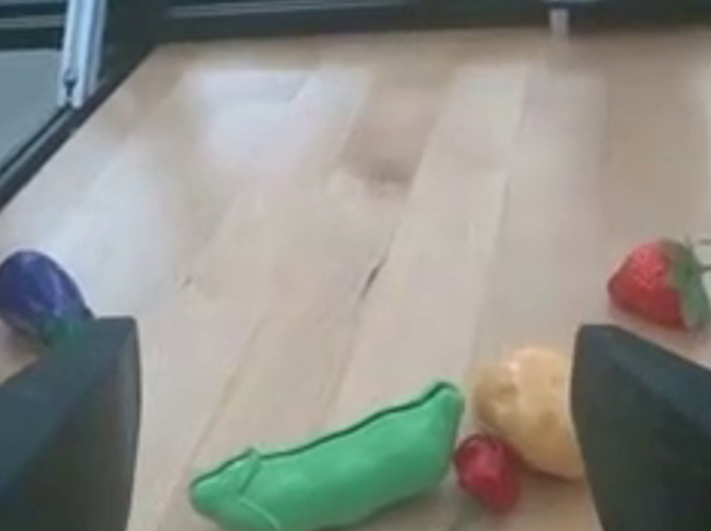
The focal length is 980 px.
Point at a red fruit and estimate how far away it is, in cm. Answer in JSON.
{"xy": [654, 289], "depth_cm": 37.6}
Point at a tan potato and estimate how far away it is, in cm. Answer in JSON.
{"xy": [521, 392], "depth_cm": 32.3}
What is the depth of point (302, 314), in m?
0.435
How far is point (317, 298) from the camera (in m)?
0.442
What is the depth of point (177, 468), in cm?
36.6
